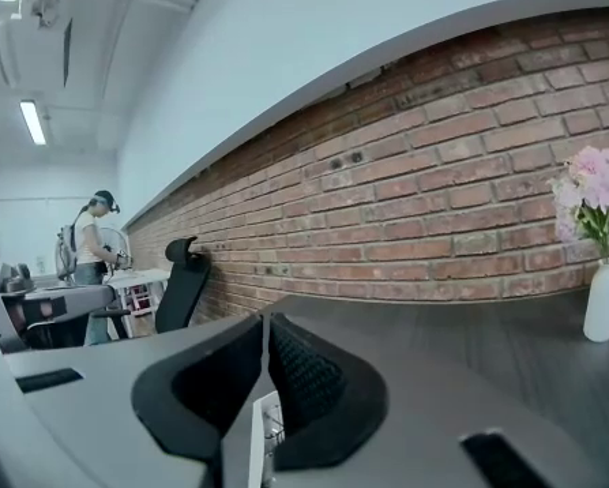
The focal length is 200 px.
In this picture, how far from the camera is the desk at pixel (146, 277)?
~143cm
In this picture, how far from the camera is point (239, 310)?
~109cm
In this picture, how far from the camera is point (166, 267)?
~179cm
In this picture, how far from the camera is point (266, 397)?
~28cm
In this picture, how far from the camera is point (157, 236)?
~187cm
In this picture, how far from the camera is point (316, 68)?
~47cm
